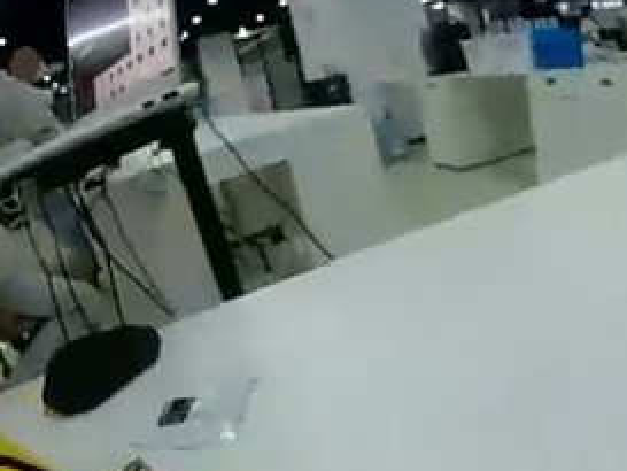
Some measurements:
Tell me the distance between the camera and the point at (19, 414). Answer in feet.
That's 1.0 ft.

Give me the difference in range between the point at (458, 198) and the point at (566, 246), the first being farther. Answer in feet.
By about 8.7 ft.

The point at (299, 263) and the point at (570, 1): which of them is farther from the lens?
The point at (570, 1) is the farther one.

Depth-wise, the point at (403, 76) or the point at (299, 467): which comes first?
It's the point at (299, 467).

I'm wondering how far the point at (403, 76) is from the point at (299, 263). Answer in feet.
The distance is about 10.4 ft.

Measure the straight-line distance from the point at (570, 1) to the point at (299, 467). Answer in feet.
I'd say 20.7 ft.

What's the as-the-crow-flies distance from the point at (566, 246) to the point at (458, 198)? Answer in feet.
That's roughly 9.0 ft.

